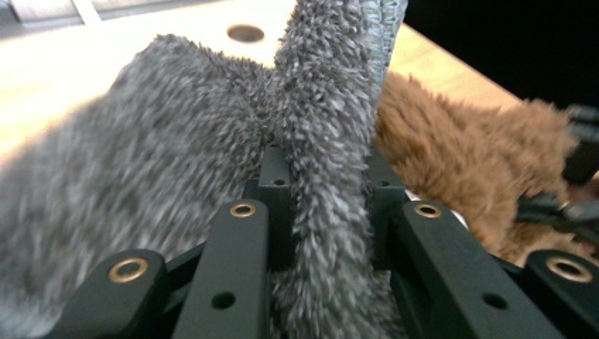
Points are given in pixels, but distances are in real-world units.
The distance from the spot at pixel column 550, row 206 to the spot at pixel column 522, row 153 is four centimetres.
The distance from the spot at pixel column 314, row 273 to the spot at pixel column 530, row 194 is eighteen centimetres.
The distance from the spot at pixel column 548, row 122 to the spot at pixel column 339, row 267 is twenty centimetres.
Comparing the spot at pixel column 550, row 206 with the spot at pixel column 383, row 31, the object at greater depth is the spot at pixel column 550, row 206.
From the viewpoint of this photo, the spot at pixel column 522, row 153 is nineteen centimetres away.
